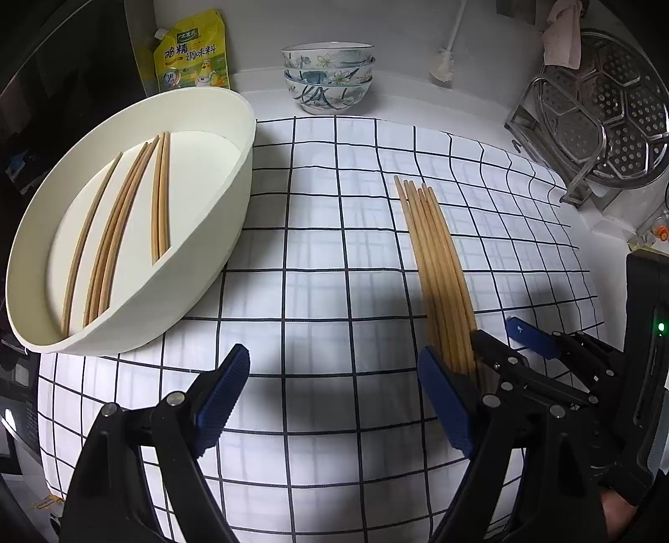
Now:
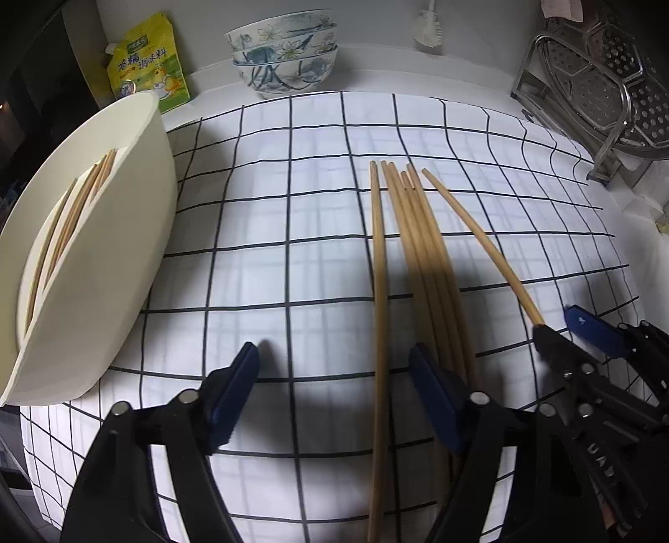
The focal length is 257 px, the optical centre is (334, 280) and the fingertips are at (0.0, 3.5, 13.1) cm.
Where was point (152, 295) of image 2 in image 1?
[229, 260]
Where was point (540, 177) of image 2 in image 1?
[518, 199]
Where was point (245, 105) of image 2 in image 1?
[296, 116]
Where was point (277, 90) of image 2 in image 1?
[321, 107]
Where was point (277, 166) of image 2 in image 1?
[328, 172]
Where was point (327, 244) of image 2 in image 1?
[370, 233]
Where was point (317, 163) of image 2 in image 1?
[358, 174]
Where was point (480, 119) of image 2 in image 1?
[476, 152]
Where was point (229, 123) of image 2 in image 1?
[283, 129]
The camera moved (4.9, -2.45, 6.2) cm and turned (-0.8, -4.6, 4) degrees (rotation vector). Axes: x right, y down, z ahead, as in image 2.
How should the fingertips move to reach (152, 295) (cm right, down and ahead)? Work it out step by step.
In image 1: (229, 260)
Lens distortion: too large to triangulate
Depth ≈ 13.6 cm
Right of the camera ≈ -11.8 cm
Down from the camera ≈ 1.0 cm
Offset = (right, down, depth) - fingertips = (-11.8, 1.0, 13.6) - (0.0, 3.5, 13.1) = (-11.8, -2.5, 0.5) cm
Between the fingers? no
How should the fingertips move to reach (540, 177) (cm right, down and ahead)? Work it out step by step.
In image 1: (518, 199)
Lens distortion: too large to triangulate
Depth ≈ 18.5 cm
Right of the camera ≈ 21.2 cm
Down from the camera ≈ -10.7 cm
Offset = (right, down, depth) - fingertips = (21.2, -10.7, 18.5) - (0.0, 3.5, 13.1) = (21.2, -14.2, 5.4) cm
Between the fingers? no
